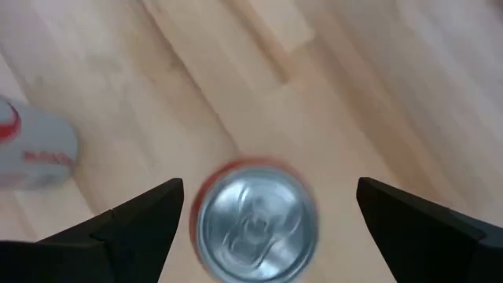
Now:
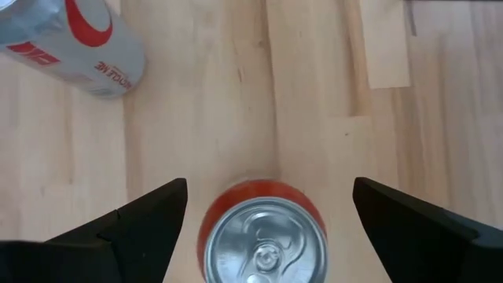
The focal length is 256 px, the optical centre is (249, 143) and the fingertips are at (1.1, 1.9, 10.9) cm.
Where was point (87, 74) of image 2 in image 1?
[19, 170]
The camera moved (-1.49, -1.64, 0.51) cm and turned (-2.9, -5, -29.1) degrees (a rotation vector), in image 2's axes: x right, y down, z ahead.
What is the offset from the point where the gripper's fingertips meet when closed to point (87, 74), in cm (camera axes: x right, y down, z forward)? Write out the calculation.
Match in image 1: (19, 170)
Lens distortion: small
Without the rotation = (19, 170) rotated by (2.9, 5, 29.1) degrees = (72, 53)
Parallax in y = 53 - 74 = -21 px
Pixels from centre = 53 - 143 = -90 px
Depth = (focal length × move down - pixels from centre × move ahead) / parallax = (256 × (-1.64) - (-90) × 0.51) / (-21) = (-419.84 - (-45.9)) / (-21) = -373.94 / (-21) = 17.8 cm
Right of the camera ≈ -11.4 cm
Down from the camera ≈ -4.9 cm
Offset = (right, down, depth) - fingertips = (-11.4, -4.9, 17.8) - (1.1, 1.9, 10.9) = (-12.5, -6.8, 6.9) cm
Between the fingers? no
